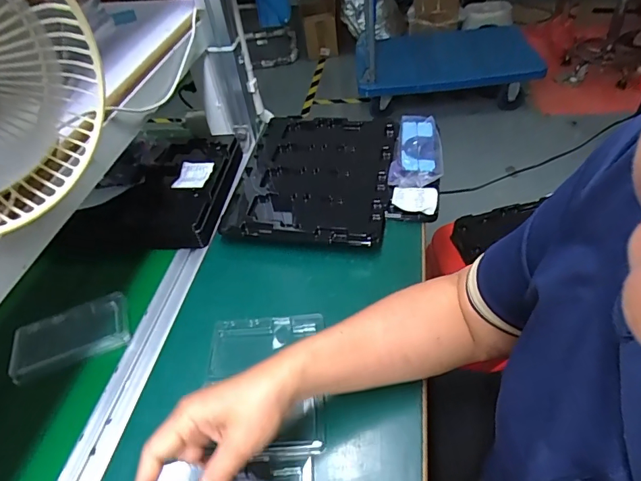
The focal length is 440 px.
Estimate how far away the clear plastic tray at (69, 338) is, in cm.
52.4
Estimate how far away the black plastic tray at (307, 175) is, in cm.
66.9
